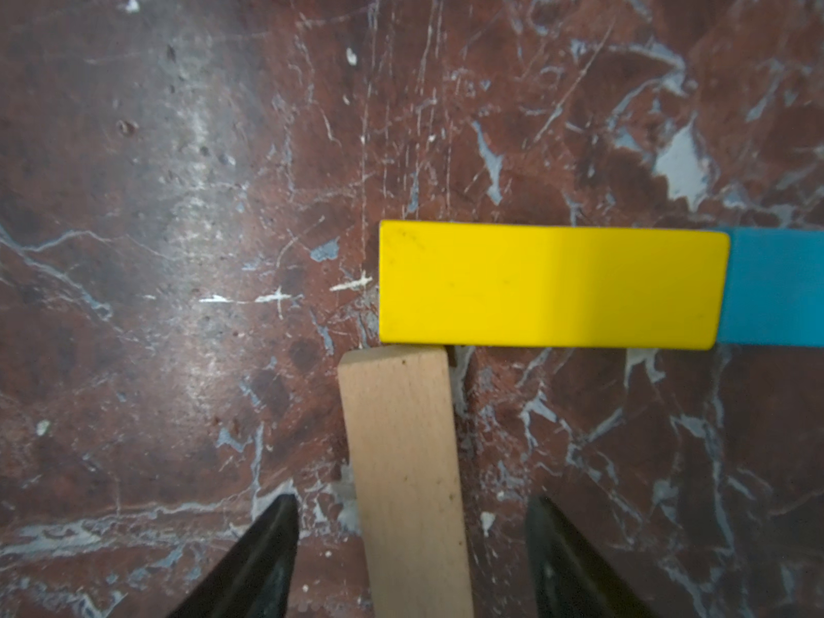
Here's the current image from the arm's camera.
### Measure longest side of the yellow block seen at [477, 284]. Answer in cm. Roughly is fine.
9 cm

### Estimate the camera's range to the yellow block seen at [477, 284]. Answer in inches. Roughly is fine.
4 in

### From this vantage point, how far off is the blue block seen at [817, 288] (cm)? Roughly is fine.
9 cm

